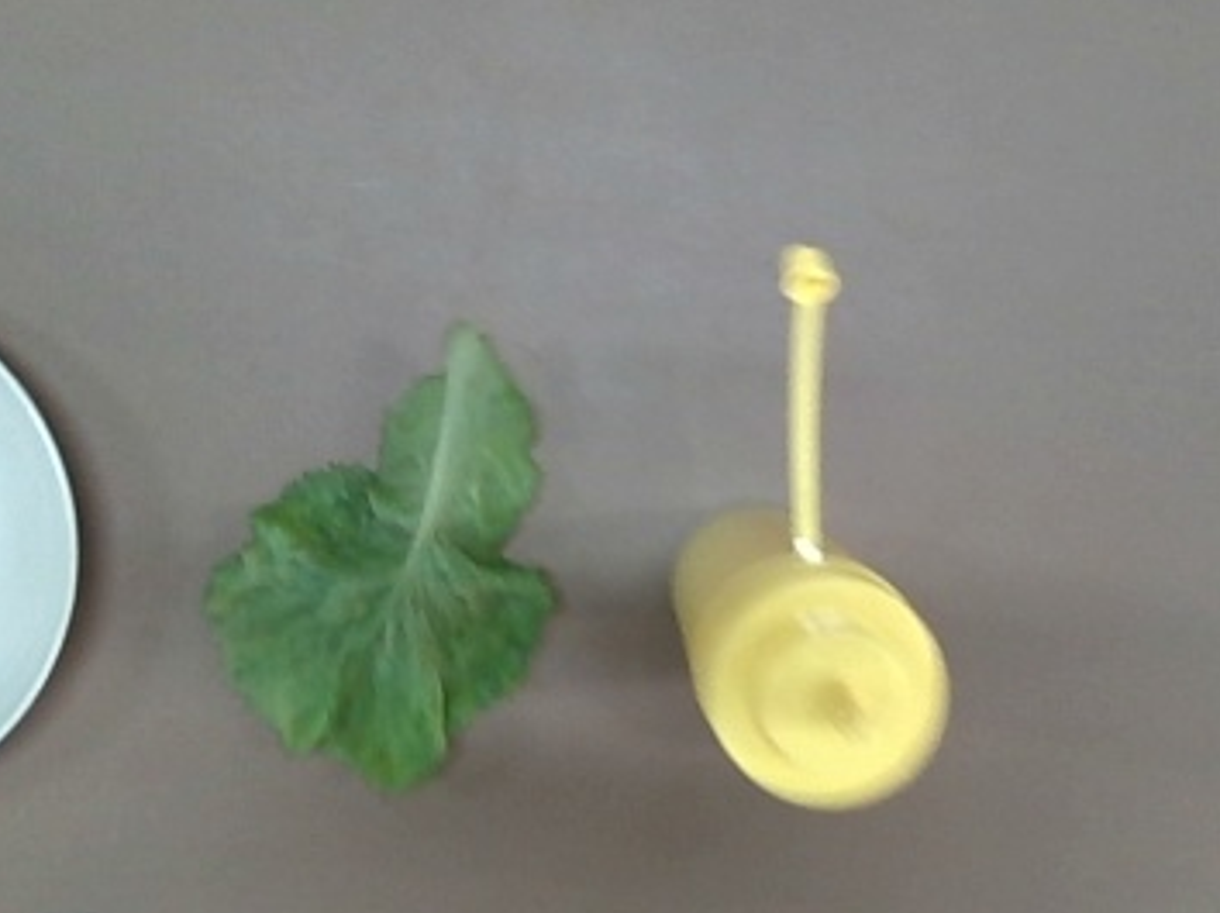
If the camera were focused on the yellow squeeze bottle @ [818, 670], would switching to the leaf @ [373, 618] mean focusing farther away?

Yes.

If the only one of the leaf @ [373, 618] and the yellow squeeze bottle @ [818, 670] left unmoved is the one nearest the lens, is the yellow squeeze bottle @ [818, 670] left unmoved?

Yes.

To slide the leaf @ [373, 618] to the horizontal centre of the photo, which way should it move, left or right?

Right.

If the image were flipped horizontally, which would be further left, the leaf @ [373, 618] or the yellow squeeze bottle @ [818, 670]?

The yellow squeeze bottle.

